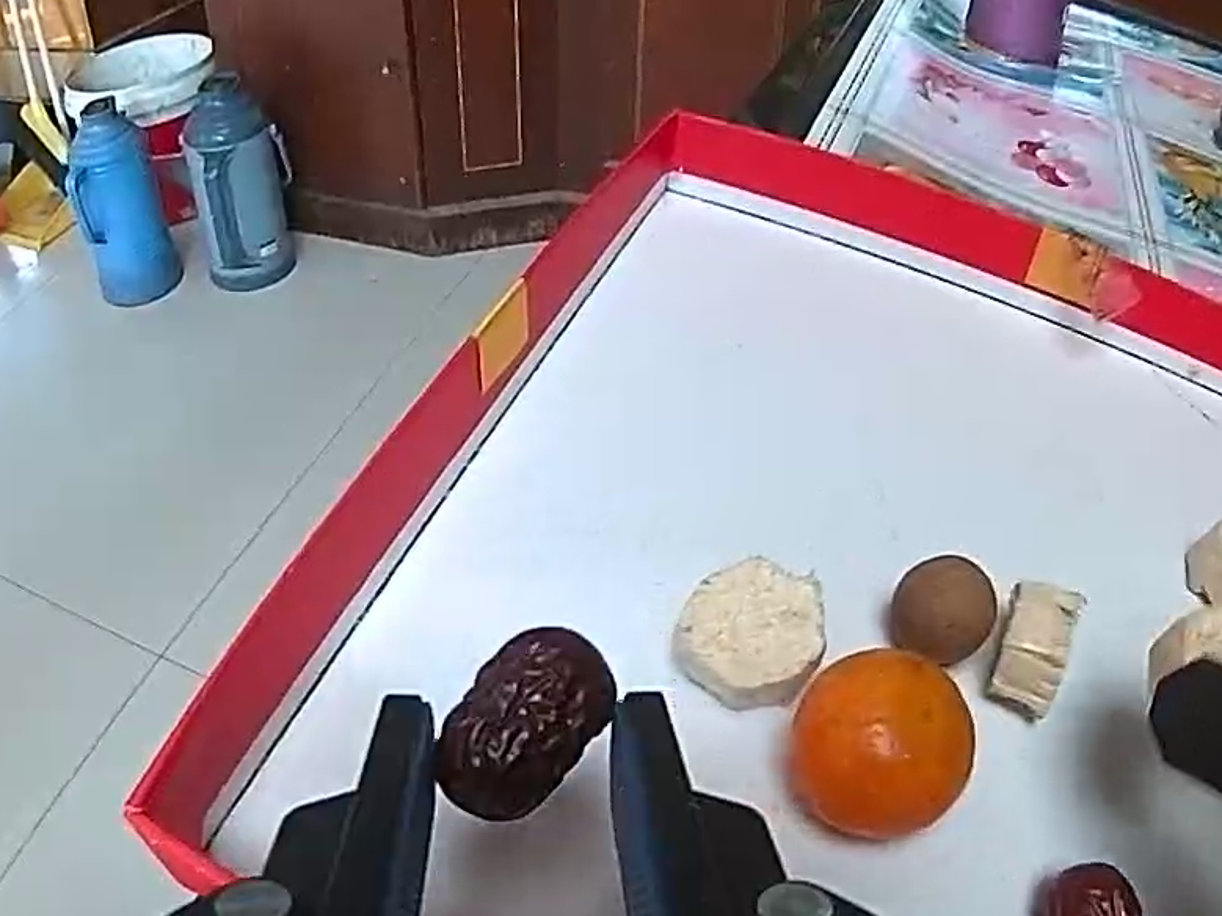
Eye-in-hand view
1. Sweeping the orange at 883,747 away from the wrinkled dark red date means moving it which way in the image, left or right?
right
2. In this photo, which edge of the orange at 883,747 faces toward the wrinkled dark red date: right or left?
left
